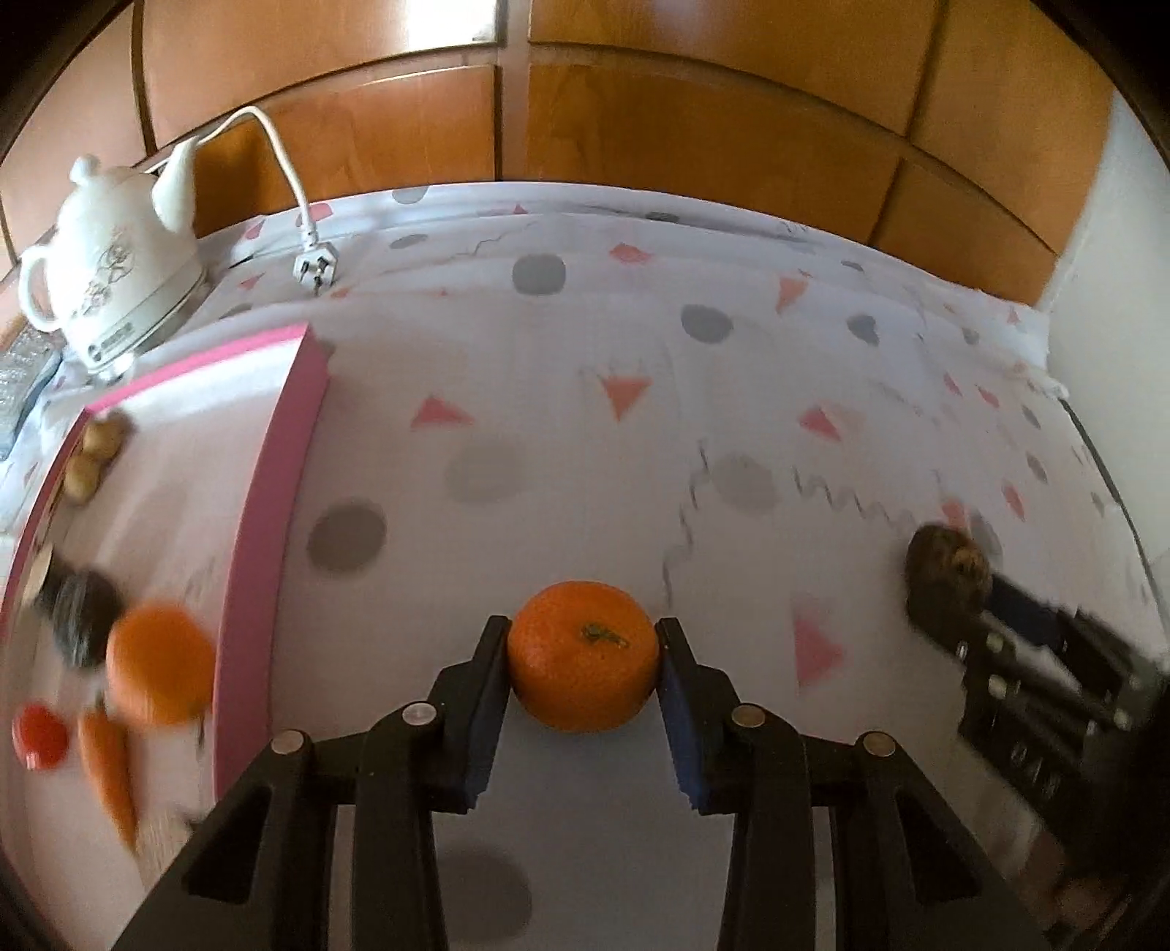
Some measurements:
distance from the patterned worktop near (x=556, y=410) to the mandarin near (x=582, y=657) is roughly 11.8 cm
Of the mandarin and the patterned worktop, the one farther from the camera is the patterned worktop.
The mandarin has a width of 3.6 cm.
